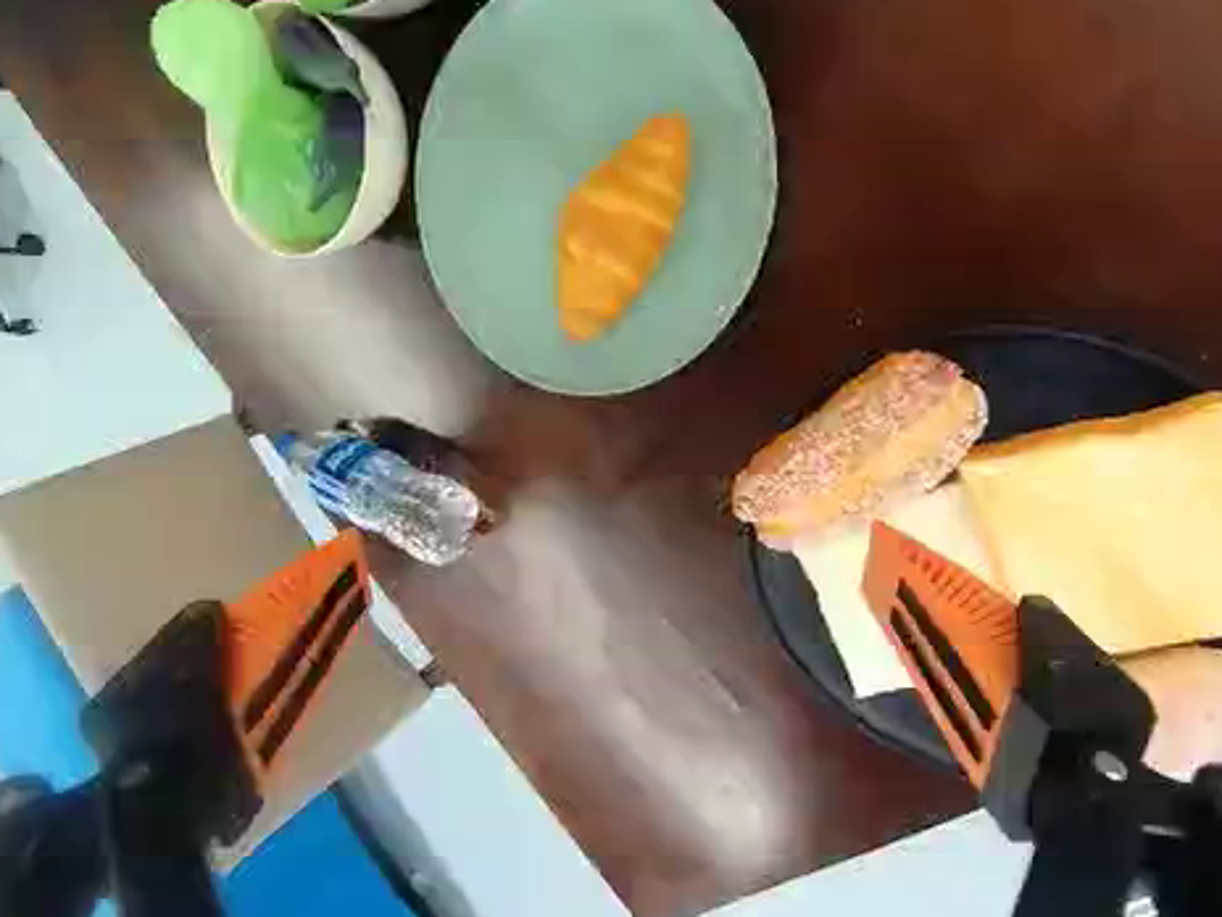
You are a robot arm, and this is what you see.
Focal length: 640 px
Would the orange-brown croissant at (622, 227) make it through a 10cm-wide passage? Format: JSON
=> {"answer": true}
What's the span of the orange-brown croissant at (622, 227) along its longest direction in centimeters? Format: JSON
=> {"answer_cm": 13.0}
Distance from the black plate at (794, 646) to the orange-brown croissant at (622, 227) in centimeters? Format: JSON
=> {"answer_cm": 27.4}
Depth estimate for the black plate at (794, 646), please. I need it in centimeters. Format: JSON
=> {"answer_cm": 39.6}
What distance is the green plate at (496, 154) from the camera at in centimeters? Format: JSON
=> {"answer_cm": 42.4}
